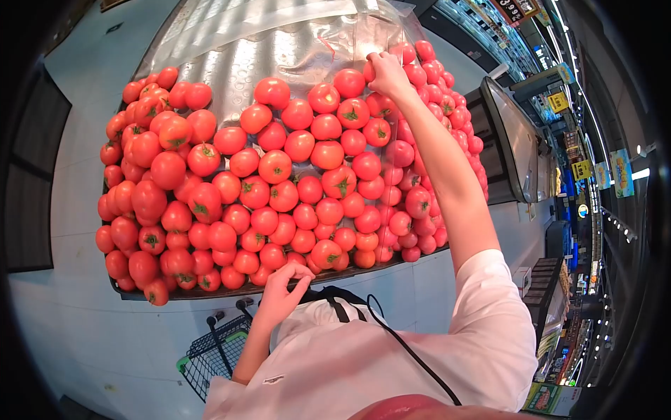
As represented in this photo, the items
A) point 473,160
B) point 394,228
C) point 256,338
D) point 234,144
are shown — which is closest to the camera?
point 256,338

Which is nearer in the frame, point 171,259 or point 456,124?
point 171,259

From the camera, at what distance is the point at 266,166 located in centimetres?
43.1

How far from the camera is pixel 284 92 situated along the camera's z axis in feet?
1.276

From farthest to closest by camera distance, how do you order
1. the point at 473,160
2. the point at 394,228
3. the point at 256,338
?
the point at 473,160 → the point at 394,228 → the point at 256,338

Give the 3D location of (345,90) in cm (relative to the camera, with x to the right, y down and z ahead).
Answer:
(2.3, -27.4, 44.4)

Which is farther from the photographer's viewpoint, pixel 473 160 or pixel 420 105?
pixel 473 160

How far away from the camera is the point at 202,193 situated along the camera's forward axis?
0.356 metres

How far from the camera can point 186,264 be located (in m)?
0.379

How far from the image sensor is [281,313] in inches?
14.30

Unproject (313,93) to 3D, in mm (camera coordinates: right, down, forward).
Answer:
(-49, -261, 434)

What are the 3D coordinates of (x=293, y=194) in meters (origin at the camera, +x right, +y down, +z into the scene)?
(-0.096, -0.035, 0.492)

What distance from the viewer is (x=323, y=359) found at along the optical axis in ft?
0.882

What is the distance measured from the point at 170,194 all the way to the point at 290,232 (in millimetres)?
304

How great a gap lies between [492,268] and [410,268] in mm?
1666

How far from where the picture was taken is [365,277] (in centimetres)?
159.0

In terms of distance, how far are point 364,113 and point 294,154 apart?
7.45 inches

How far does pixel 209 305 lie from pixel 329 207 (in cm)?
120.3

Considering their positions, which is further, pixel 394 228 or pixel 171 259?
pixel 394 228

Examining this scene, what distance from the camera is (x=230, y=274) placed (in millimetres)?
487

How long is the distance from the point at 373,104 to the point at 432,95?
0.246 m

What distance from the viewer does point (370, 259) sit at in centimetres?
64.3

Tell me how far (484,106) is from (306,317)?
2486 millimetres
